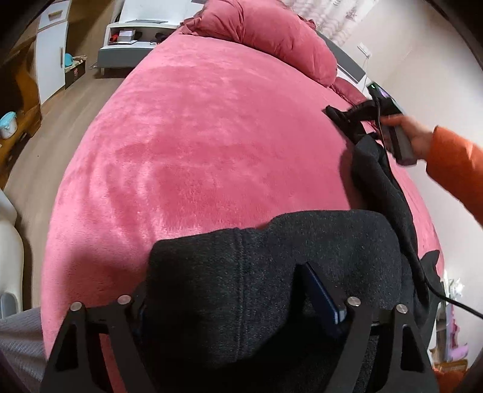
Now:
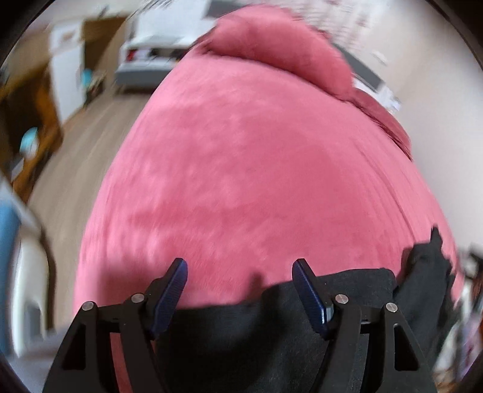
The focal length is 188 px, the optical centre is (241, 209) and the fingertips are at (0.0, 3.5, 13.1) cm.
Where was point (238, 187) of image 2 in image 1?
[235, 128]
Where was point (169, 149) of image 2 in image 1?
[162, 96]
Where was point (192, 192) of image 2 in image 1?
[188, 129]
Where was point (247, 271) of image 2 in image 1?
[251, 203]
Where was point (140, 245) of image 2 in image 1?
[130, 175]
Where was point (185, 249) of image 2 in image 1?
[182, 179]
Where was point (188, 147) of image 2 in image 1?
[182, 95]
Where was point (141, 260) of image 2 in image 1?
[130, 190]
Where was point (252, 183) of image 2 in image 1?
[248, 127]
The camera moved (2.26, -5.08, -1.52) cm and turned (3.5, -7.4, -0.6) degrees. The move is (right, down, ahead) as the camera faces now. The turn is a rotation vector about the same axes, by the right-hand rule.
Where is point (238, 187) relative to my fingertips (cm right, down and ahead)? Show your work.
Match in image 1: (235, 128)
Lens distortion: too large to triangulate
Depth by eye ≈ 21.3 cm
Right of the camera = (x - centre x) × depth / focal length = (238 - 241) × 21.3 / 188 = -0.3 cm
Down from the camera = (y - centre y) × depth / focal length = (187 - 209) × 21.3 / 188 = -2.5 cm
From the fingertips = (right, down, depth) - fingertips = (-0.3, -2.5, 21.3) - (0.0, 3.5, 13.1) = (-0.3, -6.0, 8.2) cm
If I closed now, would that point be between the fingertips? no
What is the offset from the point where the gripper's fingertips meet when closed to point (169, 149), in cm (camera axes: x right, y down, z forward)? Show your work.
Match in image 1: (162, 96)
Lens distortion: too large to triangulate
Depth by eye ≈ 21.9 cm
Right of the camera ≈ -9.2 cm
Down from the camera ≈ -7.7 cm
From the fingertips = (right, down, depth) - fingertips = (-9.2, -7.7, 21.9) - (0.0, 3.5, 13.1) = (-9.2, -11.2, 8.8) cm
If I closed now, would that point be between the fingertips? no
